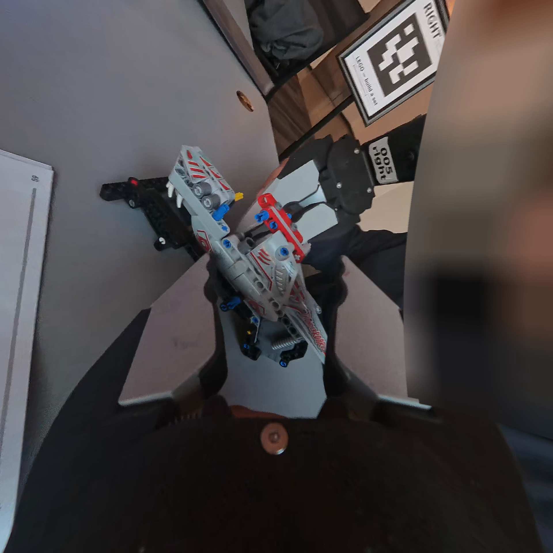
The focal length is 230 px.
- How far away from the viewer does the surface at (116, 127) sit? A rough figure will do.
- Around 19 cm.
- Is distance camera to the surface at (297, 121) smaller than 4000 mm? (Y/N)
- Y.
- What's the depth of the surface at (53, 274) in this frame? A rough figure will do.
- Around 12 cm.
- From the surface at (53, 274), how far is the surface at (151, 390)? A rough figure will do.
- Around 11 cm.
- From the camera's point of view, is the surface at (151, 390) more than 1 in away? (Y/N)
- Y.
